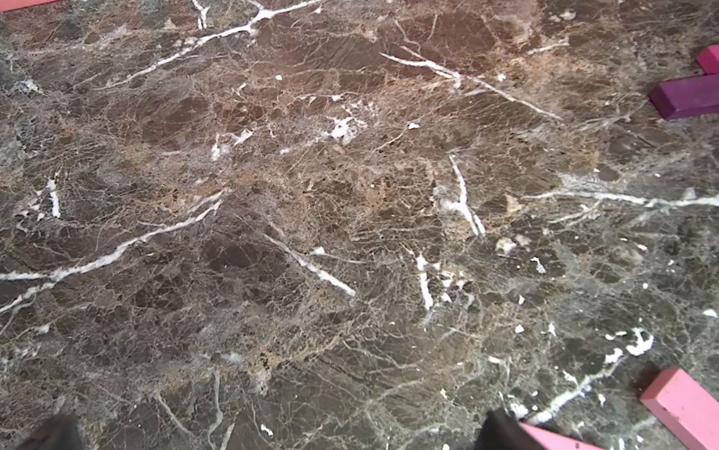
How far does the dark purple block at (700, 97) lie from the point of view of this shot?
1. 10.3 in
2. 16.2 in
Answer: 2.
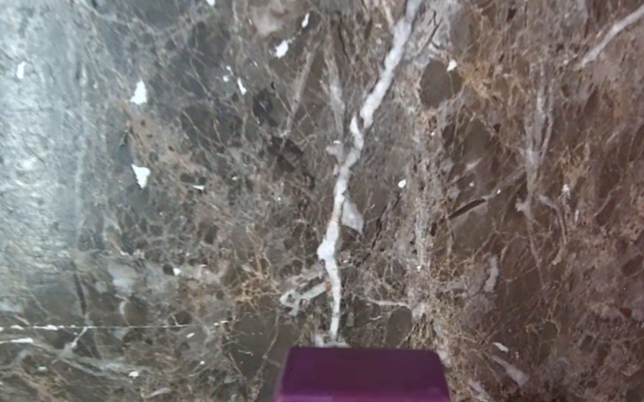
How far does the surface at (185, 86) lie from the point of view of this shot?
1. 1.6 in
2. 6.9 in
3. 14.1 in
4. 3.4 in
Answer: 2.
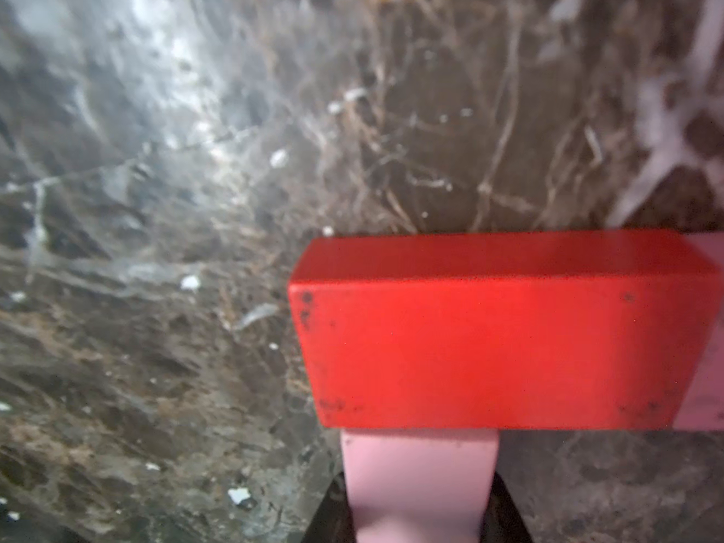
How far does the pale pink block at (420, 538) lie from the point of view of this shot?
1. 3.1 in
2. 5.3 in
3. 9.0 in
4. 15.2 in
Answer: 1.
